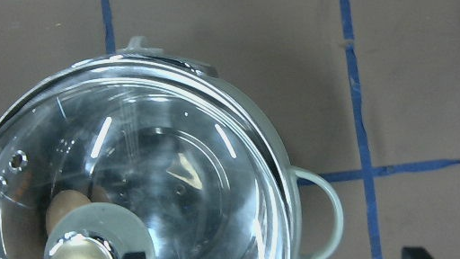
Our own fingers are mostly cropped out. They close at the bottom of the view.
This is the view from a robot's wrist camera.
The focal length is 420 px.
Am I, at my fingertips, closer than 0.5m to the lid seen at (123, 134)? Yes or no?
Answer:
Yes
